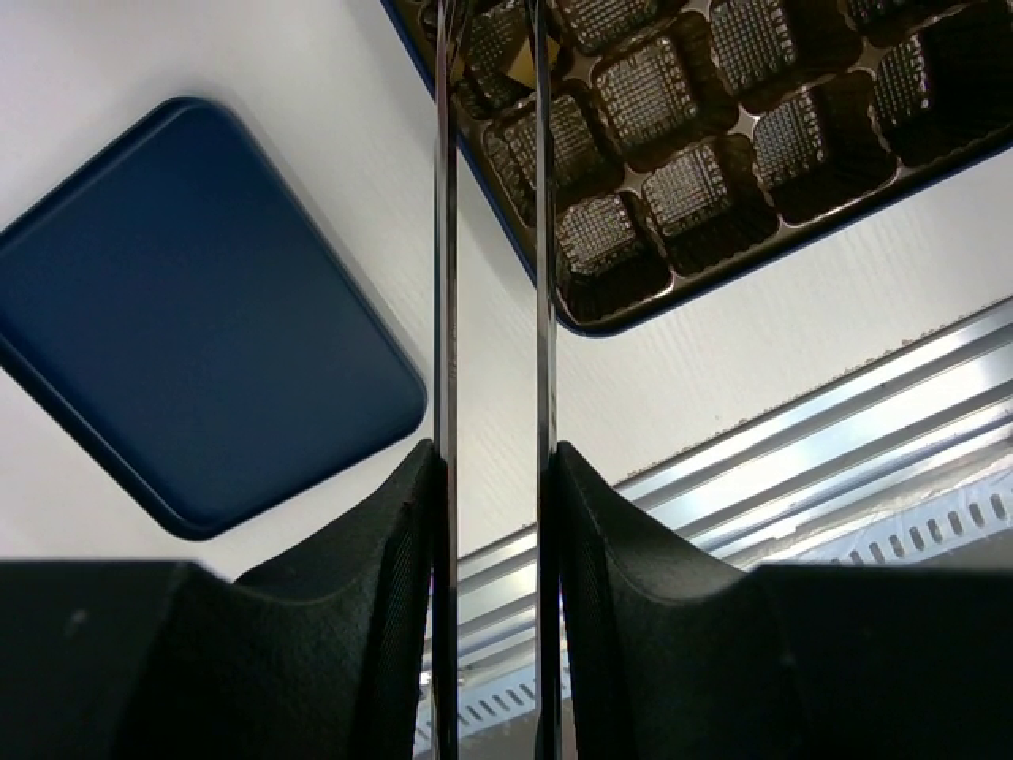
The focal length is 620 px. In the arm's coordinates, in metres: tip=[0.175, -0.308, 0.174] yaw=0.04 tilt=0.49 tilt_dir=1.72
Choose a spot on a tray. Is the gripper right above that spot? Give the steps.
Tray: at (725, 130)
Where the gripper would land: (515, 292)
Error right in the image ≈ 0.075 m
Error up in the image ≈ 0.073 m
Image right, in the arm's axes = (cos(yaw), sin(yaw)) = (cos(0.04), sin(0.04)) = (0.999, 0.040)
Image up, in the arm's axes = (-sin(yaw), cos(yaw)) = (-0.040, 0.999)
Move = error right · image right + error up · image up = 0.075 · (0.999, 0.040) + 0.073 · (-0.040, 0.999) = (0.072, 0.076) m
New position = tip + move = (0.175, -0.308) + (0.072, 0.076) = (0.247, -0.232) m
Distance to move = √(0.072² + 0.076²) = 0.105 m
Lined up (within 0.02 m)? 0.105 ≥ 0.02, so no
